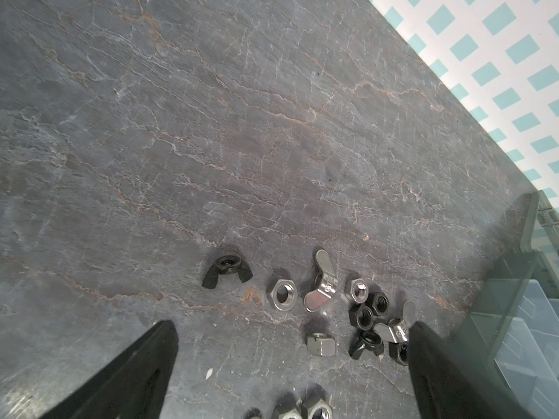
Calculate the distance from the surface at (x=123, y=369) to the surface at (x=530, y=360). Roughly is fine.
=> about 0.37 metres
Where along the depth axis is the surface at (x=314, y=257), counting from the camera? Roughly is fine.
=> about 0.23 metres
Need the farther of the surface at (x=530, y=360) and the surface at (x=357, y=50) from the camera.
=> the surface at (x=357, y=50)
